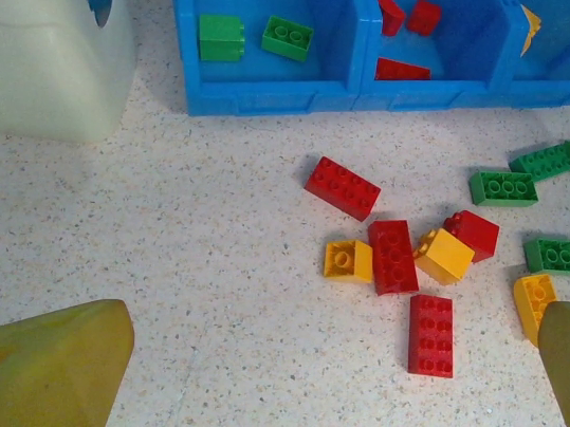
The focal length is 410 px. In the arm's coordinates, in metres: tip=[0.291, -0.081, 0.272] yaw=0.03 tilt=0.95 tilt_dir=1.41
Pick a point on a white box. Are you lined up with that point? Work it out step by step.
White box: at (53, 25)
Spot straight below the gripper: (247, 357)
Error right in the picture ≈ -0.138 m
Error up in the picture ≈ 0.167 m
Picture right, in the arm's axes = (cos(yaw), sin(yaw)) = (cos(0.03), sin(0.03)) = (1.000, 0.030)
Picture up, in the arm's axes = (-sin(yaw), cos(yaw)) = (-0.030, 1.000)
Move = error right · picture right + error up · picture up = -0.138 · (1.000, 0.030) + 0.167 · (-0.030, 1.000) = (-0.143, 0.163) m
Target = tip + move = (0.291, -0.081) + (-0.143, 0.163) = (0.148, 0.082) m
Distance to move = √((-0.143)² + 0.163²) = 0.217 m
Lined up (within 0.02 m)? 0.217 ≥ 0.02, so no
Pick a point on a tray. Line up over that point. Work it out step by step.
Tray: at (276, 99)
Spot straight below the gripper: (247, 357)
Error right in the picture ≈ 0.001 m
Error up in the picture ≈ 0.208 m
Picture right, in the arm's axes = (cos(yaw), sin(yaw)) = (cos(0.03), sin(0.03)) = (1.000, 0.030)
Picture up, in the arm's axes = (-sin(yaw), cos(yaw)) = (-0.030, 1.000)
Move = error right · picture right + error up · picture up = 0.001 · (1.000, 0.030) + 0.208 · (-0.030, 1.000) = (-0.005, 0.208) m
Target = tip + move = (0.291, -0.081) + (-0.005, 0.208) = (0.286, 0.127) m
Distance to move = √((-0.005)² + 0.208²) = 0.208 m
Lined up already (within 0.02 m)? 0.208 ≥ 0.02, so no
